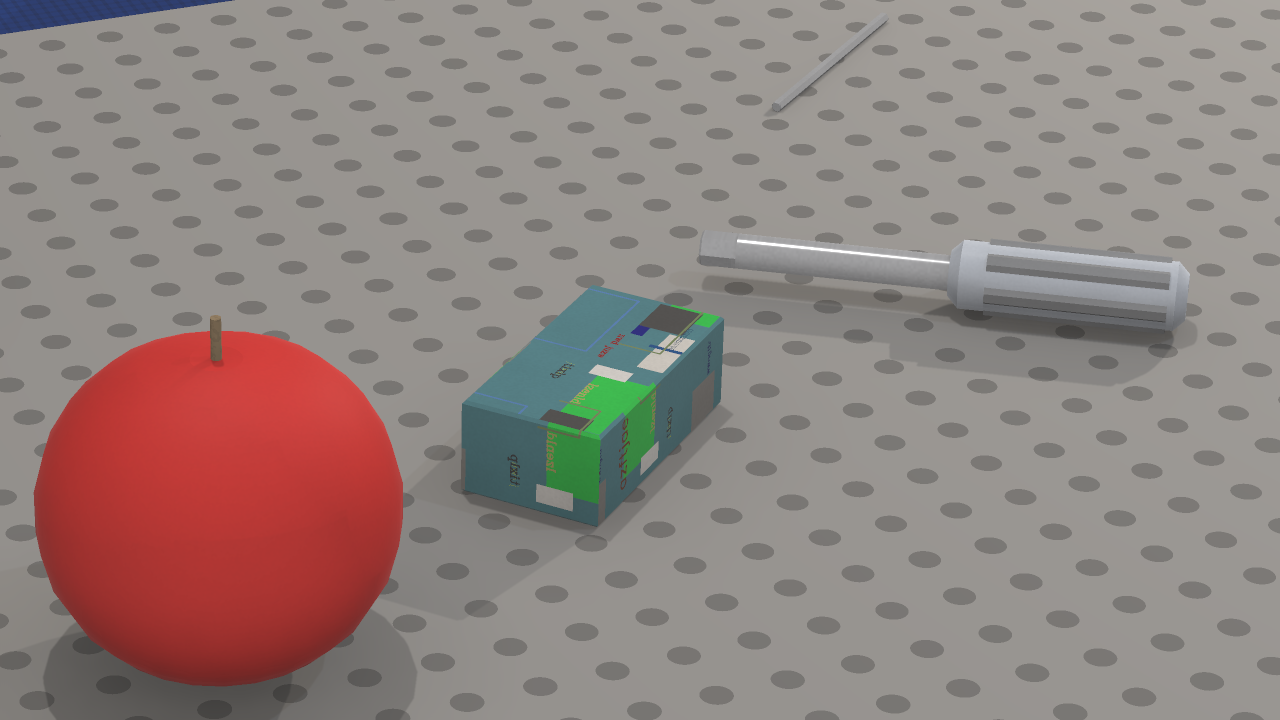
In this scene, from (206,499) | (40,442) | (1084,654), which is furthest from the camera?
(40,442)

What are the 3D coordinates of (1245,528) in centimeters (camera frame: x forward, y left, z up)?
(103.2, -14.8, -4.1)

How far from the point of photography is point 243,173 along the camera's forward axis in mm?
1189

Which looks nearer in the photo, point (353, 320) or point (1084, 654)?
point (1084, 654)

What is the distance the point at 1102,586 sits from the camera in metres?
1.006

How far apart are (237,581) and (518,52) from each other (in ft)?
1.255

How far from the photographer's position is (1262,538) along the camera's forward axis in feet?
3.372

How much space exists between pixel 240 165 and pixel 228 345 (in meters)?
0.260

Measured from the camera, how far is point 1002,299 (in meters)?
1.115

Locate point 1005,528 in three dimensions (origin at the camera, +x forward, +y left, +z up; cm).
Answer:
(102.9, -8.9, -4.1)

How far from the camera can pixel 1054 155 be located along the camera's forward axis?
1.214 meters

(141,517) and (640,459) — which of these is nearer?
(141,517)

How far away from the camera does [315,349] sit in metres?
1.099

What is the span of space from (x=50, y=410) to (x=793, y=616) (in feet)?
0.674

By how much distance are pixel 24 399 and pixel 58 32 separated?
22.7 centimetres

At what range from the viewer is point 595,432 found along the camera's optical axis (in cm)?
101.2

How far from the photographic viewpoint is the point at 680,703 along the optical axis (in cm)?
95.6
